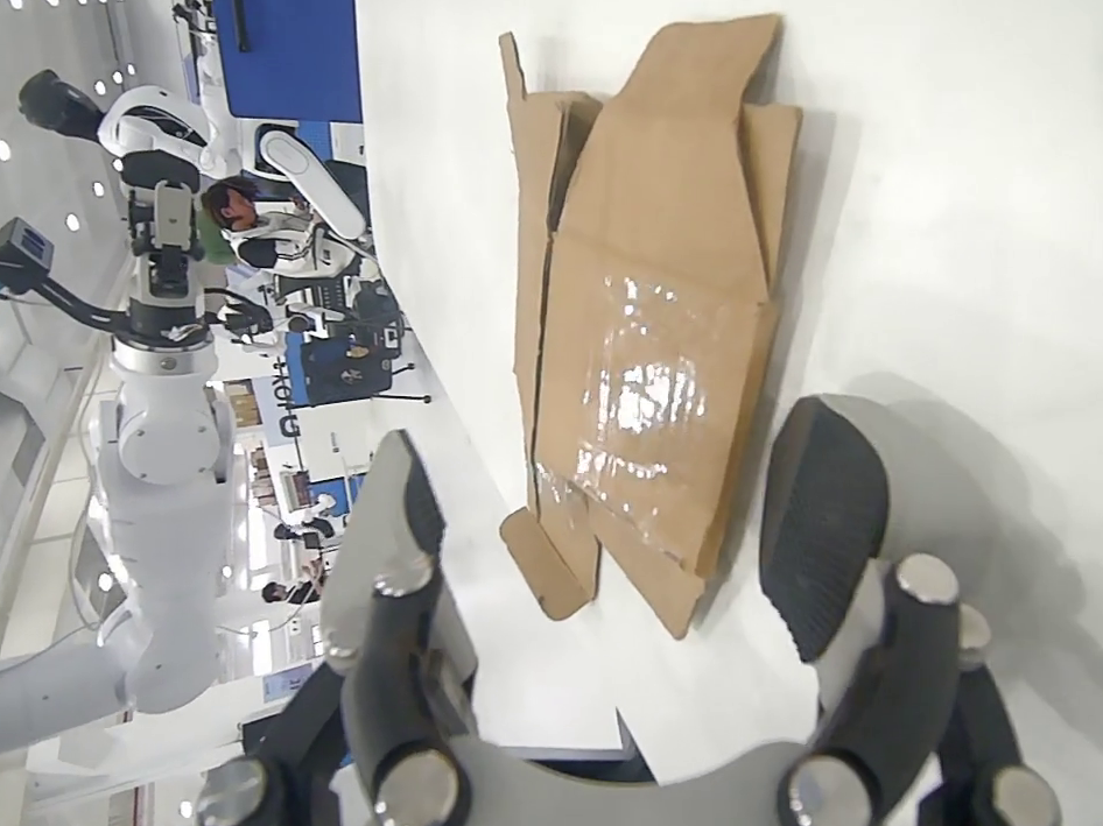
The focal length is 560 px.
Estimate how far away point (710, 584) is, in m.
0.167
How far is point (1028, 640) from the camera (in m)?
0.091
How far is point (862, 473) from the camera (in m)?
0.089
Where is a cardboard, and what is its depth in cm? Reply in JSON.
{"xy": [652, 199], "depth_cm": 13.9}
